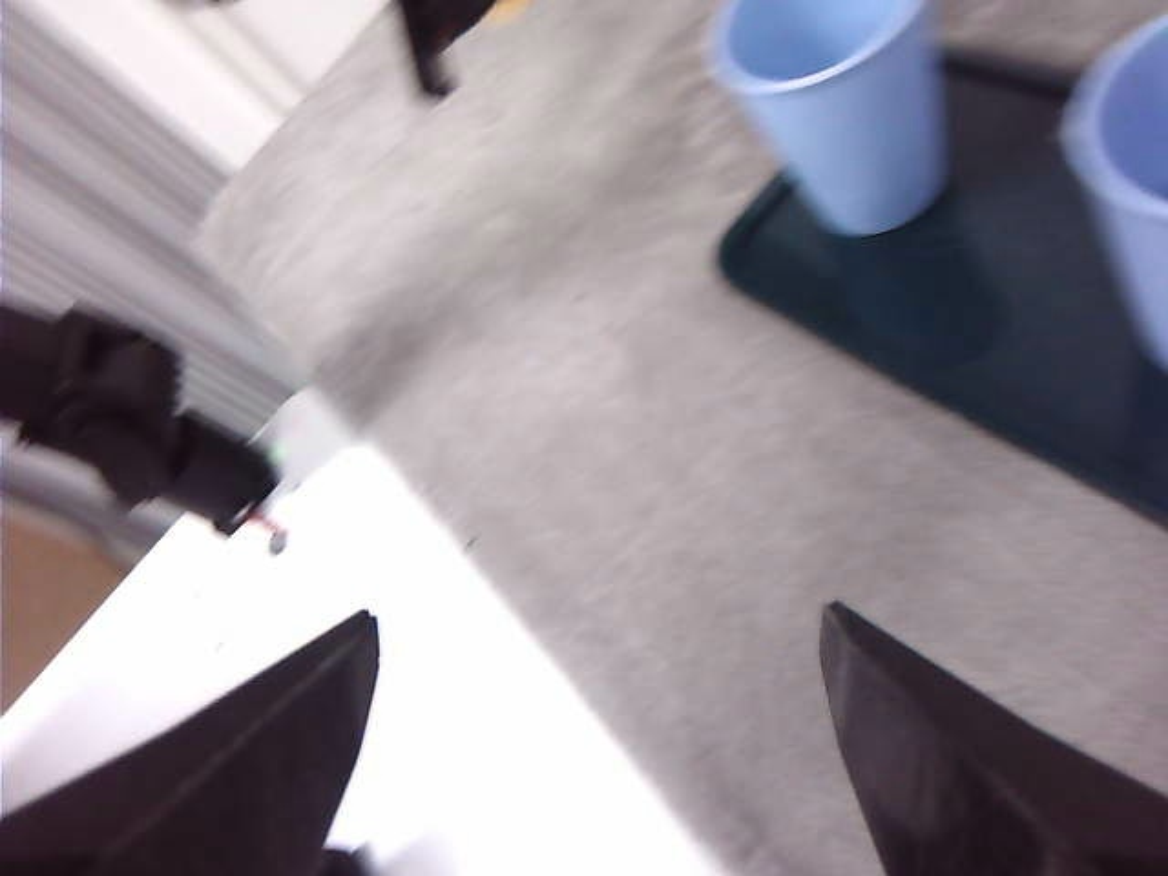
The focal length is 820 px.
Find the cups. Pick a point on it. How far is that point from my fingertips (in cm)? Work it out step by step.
Where the fingertips would meet: at (605, 633), depth ≈ 12.3 cm
Cups: at (840, 101), depth ≈ 31.0 cm
Ahead = object depth − fingertip depth = 31.0 − 12.3 = 18.7 cm
Right of the fingertips ≈ 9.0 cm
Down from the fingertips ≈ -15.5 cm
Total distance = √(ahead² + right² + down²) = √(18.7² + 9.0² + (-15.5)²) = 25.9 cm
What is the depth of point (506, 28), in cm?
65.1
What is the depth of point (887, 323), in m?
0.361
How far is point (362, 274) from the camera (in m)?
0.595
